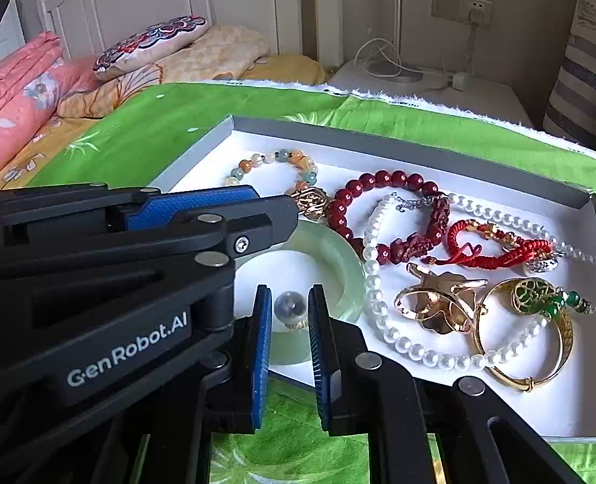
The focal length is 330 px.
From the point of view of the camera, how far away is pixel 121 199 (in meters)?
0.112

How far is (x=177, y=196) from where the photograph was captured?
11.8 cm

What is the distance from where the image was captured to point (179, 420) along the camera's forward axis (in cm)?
5.6

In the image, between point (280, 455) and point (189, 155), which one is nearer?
point (280, 455)

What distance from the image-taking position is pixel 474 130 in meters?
0.275

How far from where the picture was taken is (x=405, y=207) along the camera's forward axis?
0.678 feet

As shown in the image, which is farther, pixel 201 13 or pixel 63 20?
pixel 63 20

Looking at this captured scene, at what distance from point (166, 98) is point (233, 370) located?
390mm

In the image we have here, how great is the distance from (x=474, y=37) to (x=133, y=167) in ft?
3.056

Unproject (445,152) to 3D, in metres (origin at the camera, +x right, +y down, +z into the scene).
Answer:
(0.099, -0.058, 0.203)

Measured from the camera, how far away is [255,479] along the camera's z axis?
0.354ft

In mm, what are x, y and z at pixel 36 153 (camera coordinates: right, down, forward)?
(-687, -218, 657)

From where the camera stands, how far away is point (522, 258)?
140mm

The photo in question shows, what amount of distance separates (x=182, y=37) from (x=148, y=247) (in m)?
0.918

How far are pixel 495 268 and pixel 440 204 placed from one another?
5.7 cm

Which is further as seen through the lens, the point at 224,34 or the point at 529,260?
the point at 224,34

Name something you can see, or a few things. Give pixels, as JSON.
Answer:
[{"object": "pale green jade bangle", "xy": [348, 274]}, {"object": "pearl necklace", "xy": [394, 334]}, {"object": "red cord bracelet", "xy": [491, 258]}, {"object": "pearl earring", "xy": [291, 305]}]

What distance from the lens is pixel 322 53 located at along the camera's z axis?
87.5cm
